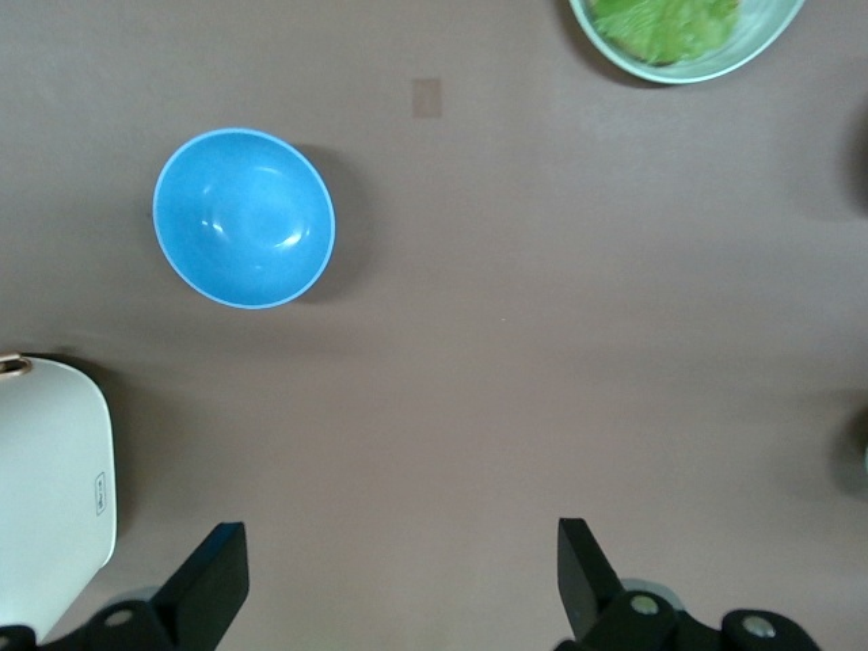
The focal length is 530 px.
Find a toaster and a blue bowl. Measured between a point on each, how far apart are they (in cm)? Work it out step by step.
Toaster: pixel (48, 495), depth ≈ 40.2 cm
Blue bowl: pixel (244, 219), depth ≈ 43.6 cm
Difference in the image plane ≈ 26.1 cm
Depth difference = 43.6 - 40.2 = 3.4 cm
Straight-line distance = sqrt(difference in the image plane^2 + depth difference^2) = sqrt(26.1^2 + 3.4^2) = 26.3 cm
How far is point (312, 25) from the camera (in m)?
0.41
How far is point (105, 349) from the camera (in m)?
0.47
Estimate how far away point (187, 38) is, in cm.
40.3
